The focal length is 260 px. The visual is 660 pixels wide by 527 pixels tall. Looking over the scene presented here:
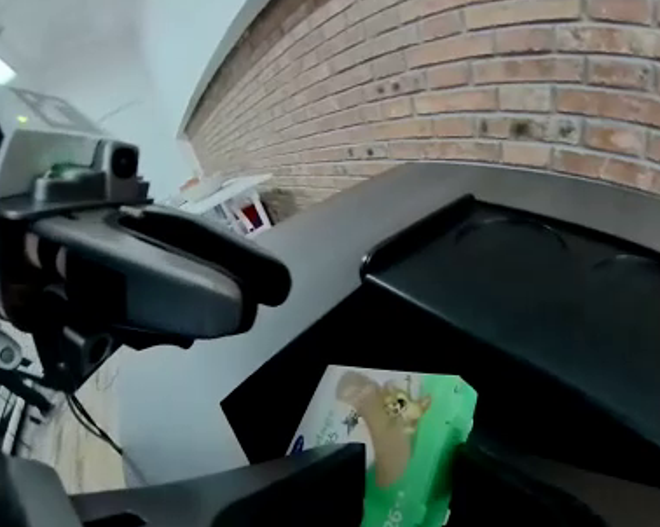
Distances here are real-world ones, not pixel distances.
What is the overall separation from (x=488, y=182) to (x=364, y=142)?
0.52 m

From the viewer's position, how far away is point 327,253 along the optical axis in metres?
0.41

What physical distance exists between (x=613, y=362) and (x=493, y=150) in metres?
0.60

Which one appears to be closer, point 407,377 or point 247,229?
point 407,377

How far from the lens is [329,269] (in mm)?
367

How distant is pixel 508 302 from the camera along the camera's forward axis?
0.399 ft

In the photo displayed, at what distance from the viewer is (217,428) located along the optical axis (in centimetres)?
22.1

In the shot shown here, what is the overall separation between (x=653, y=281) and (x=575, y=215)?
0.27 m

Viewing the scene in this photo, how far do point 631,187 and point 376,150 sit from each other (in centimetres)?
71.2

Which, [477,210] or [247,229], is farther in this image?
[247,229]

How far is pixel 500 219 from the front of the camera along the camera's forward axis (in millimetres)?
193

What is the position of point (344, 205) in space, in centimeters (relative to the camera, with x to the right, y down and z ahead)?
(2.9, -12.4, 57.3)

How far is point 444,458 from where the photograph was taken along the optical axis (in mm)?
79

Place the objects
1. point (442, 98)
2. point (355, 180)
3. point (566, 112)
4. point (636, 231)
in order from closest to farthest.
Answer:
point (636, 231), point (566, 112), point (442, 98), point (355, 180)

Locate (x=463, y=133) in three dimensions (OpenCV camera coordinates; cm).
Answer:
(29.7, -32.7, 56.5)

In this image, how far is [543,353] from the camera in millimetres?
89

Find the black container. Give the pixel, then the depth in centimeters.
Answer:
(591, 327), 8.6 centimeters

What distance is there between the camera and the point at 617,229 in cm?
22.4

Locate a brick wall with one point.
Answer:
[646, 47]
